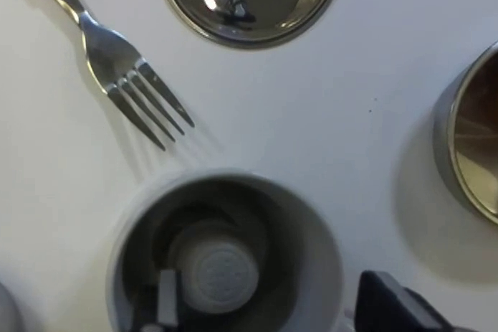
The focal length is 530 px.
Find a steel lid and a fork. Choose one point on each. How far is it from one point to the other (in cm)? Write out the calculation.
Steel lid: at (247, 16), depth ≈ 25.4 cm
Fork: at (123, 73), depth ≈ 25.5 cm
Gap in the image plane ≈ 6.6 cm
Depth gap = 25.5 - 25.4 = 0.1 cm
Total distance = sqrt(gap in the image plane^2 + depth gap^2) = sqrt(6.6^2 + 0.1^2) = 6.6 cm
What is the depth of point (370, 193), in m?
0.27
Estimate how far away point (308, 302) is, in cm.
19.6
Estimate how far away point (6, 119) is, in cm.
25.9
